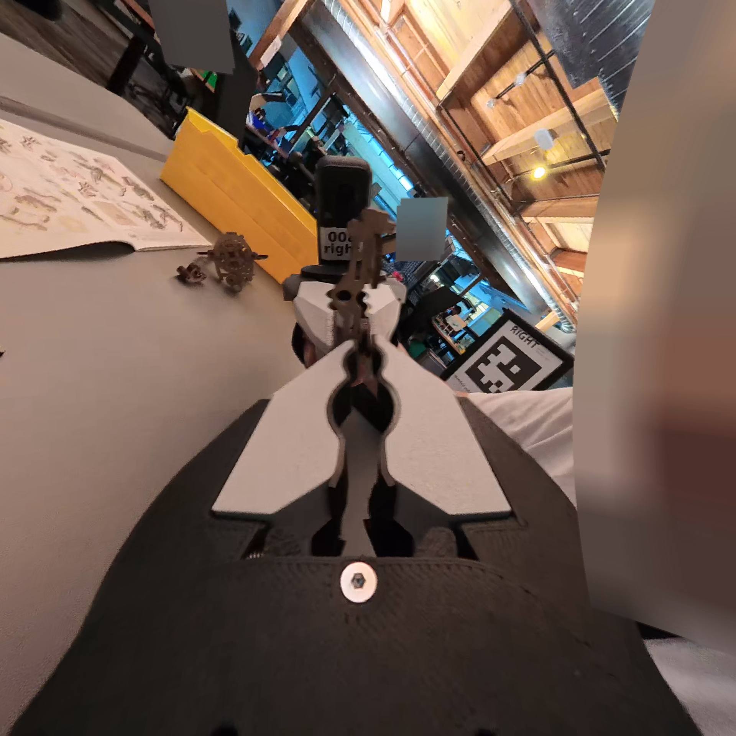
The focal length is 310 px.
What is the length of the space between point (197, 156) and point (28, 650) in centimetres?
52.8

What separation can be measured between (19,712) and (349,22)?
6.807 meters

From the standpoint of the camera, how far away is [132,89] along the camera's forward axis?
357.2 cm

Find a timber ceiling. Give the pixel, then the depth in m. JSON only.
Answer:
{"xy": [518, 99], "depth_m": 4.146}

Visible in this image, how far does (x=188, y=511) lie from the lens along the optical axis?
0.065 metres

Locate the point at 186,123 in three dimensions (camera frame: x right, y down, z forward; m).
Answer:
(-0.243, -0.326, 0.412)

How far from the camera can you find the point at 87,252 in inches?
9.22

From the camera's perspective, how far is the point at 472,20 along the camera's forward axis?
3.746 m

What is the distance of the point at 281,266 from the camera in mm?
512

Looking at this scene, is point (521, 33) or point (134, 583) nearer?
point (134, 583)

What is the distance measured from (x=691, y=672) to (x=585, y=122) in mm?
4314

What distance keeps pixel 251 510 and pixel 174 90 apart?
494.2 cm

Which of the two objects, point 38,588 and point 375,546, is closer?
point 38,588

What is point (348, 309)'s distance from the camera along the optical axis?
142 millimetres

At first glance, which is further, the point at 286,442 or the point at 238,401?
the point at 238,401

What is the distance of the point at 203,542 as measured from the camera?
0.196 ft

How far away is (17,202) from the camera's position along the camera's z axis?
20.4 cm

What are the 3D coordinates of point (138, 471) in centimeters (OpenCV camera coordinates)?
(-11.5, 5.2, 15.4)

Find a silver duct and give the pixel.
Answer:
[418, 119]
